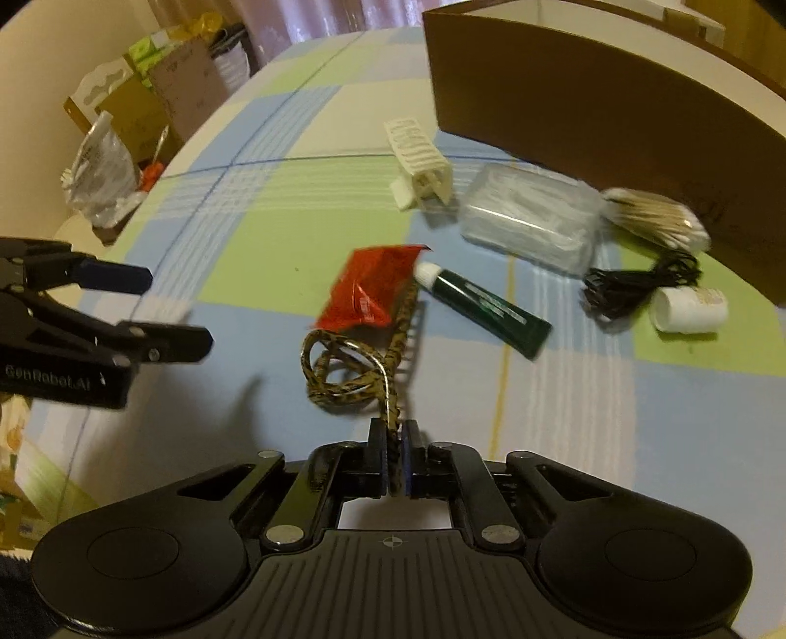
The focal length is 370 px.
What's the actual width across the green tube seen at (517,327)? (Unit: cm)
about 1.8cm
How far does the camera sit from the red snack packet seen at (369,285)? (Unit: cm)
about 19.7cm
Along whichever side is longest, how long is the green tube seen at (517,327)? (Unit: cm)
about 8.2cm
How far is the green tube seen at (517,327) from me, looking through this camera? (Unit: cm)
about 18.7cm
